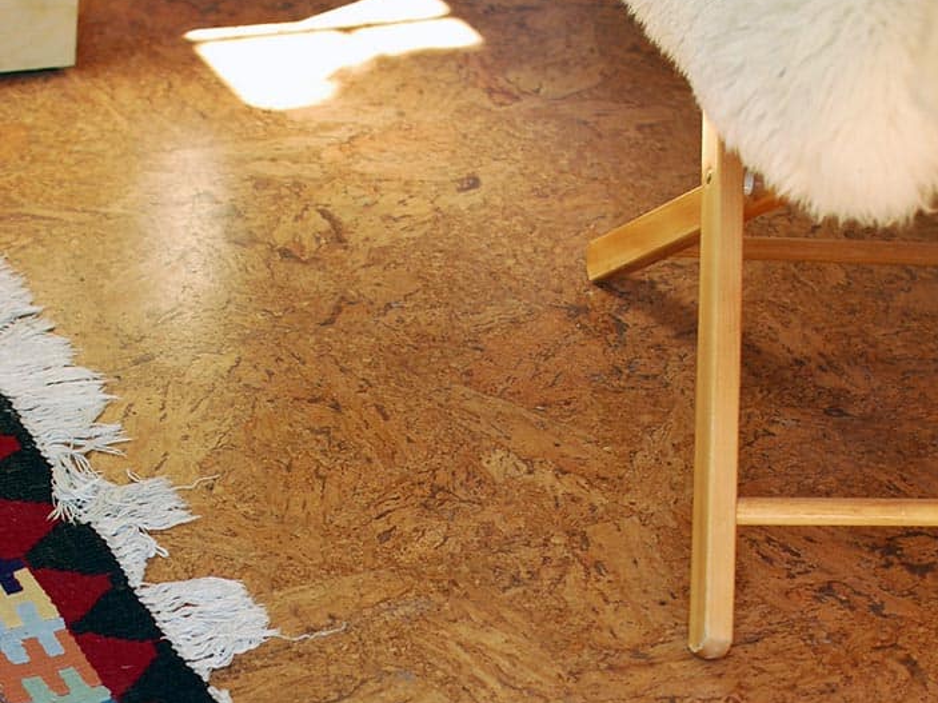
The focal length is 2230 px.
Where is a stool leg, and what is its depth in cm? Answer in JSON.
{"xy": [718, 396], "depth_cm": 148.9}
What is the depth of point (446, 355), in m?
1.707
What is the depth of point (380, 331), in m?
1.723
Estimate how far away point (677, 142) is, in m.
2.037
